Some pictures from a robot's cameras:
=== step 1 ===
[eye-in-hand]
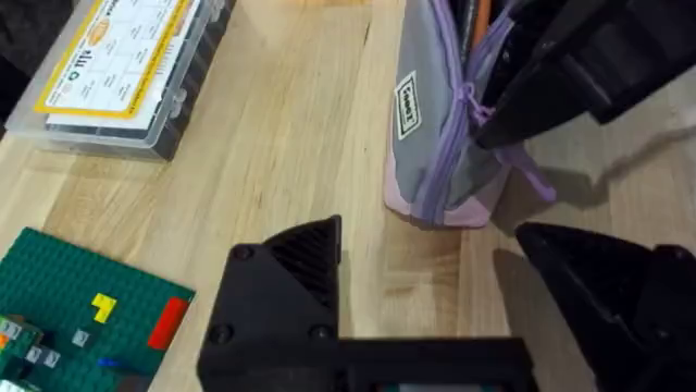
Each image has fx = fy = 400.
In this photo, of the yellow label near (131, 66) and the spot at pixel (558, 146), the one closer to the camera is the spot at pixel (558, 146).
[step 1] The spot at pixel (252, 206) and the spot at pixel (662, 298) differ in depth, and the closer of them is the spot at pixel (662, 298).
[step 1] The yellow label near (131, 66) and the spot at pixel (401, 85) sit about 22cm from each other.
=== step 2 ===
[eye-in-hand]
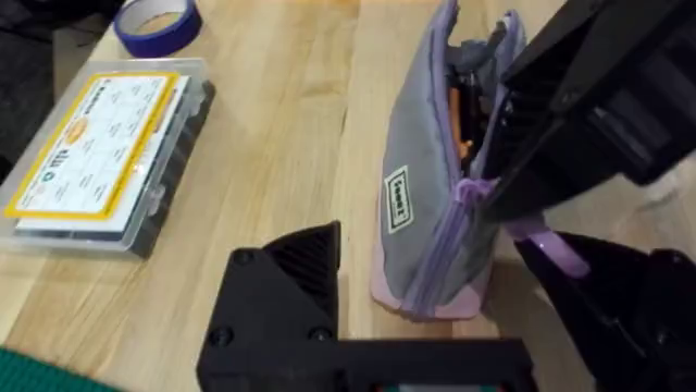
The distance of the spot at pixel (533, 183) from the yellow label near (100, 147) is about 34cm.
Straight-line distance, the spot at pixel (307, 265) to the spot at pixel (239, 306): 4cm.
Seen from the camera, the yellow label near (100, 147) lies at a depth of 33cm.
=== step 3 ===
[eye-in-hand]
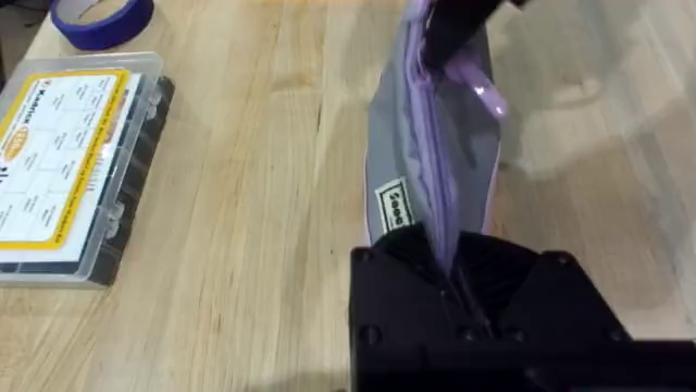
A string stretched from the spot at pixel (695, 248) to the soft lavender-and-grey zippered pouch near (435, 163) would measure 20cm.
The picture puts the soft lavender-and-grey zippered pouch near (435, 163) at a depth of 19cm.
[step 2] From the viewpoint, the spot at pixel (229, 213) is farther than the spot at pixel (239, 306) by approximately 19cm.
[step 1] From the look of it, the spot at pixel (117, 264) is 29cm from the camera.
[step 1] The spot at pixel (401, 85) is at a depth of 26cm.
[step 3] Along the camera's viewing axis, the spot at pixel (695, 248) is 25cm out.
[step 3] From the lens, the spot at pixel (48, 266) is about 26cm away.
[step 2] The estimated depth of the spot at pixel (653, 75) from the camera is 9cm.
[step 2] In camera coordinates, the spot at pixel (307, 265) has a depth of 17cm.
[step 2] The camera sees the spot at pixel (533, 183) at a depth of 13cm.
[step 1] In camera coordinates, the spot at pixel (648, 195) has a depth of 26cm.
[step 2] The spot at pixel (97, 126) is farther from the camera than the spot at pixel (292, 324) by 22cm.
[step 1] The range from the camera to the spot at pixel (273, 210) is 29cm.
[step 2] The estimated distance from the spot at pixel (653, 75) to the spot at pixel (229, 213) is 29cm.
